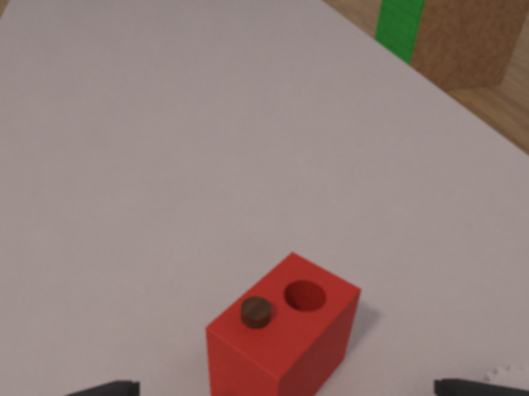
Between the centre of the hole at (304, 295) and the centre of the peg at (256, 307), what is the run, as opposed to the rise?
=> 1 inch.
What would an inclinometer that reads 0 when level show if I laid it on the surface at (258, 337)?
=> 0 degrees.
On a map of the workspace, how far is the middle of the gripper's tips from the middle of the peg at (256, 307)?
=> 2 inches.
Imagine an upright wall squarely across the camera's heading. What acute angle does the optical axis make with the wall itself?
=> 54 degrees.
